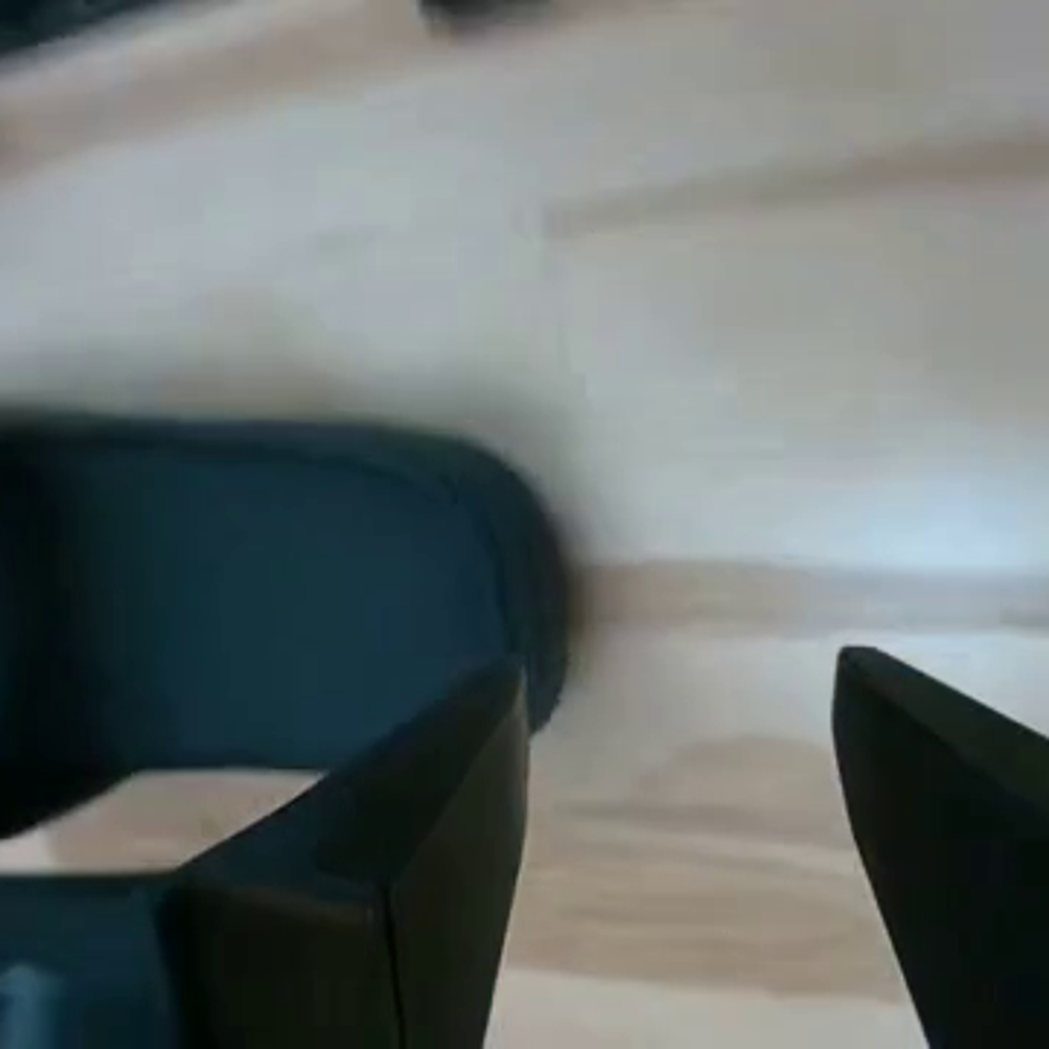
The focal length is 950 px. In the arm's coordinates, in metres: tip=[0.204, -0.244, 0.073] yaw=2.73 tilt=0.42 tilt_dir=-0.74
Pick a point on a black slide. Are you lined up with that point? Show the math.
Black slide: at (88, 598)
Going straight down, the gripper lands at: (827, 541)
Error right in the image ≈ -0.188 m
Error up in the image ≈ -0.026 m
Image right, in the arm's axes = (cos(yaw), sin(yaw)) = (cos(2.73), sin(2.73)) = (-0.916, 0.400)
Image up, in the arm's axes = (-sin(yaw), cos(yaw)) = (-0.400, -0.916)
Move = error right × image right + error up × image up = -0.188 × (-0.916, 0.400) + (-0.026) × (-0.400, -0.916) = (0.183, -0.051) m
Target = tip + move = (0.204, -0.244) + (0.183, -0.051) = (0.387, -0.295) m
Length of the move = √(0.183² + (-0.051)²) = 0.190 m
Lined up (within 0.02 m)? 0.190 ≥ 0.02, so no
